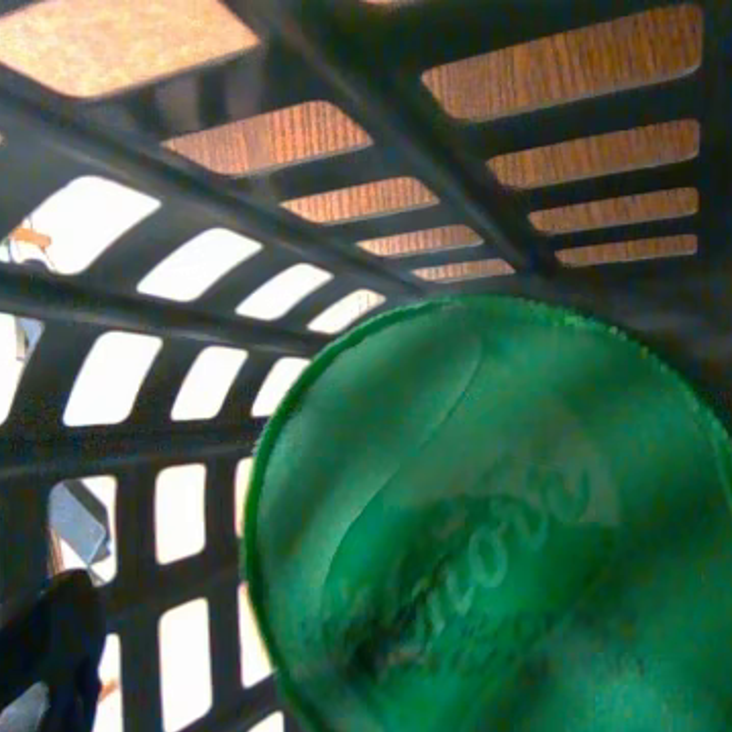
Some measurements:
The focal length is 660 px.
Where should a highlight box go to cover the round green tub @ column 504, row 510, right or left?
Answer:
right
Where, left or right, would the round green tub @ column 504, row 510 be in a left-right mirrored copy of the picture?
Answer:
left
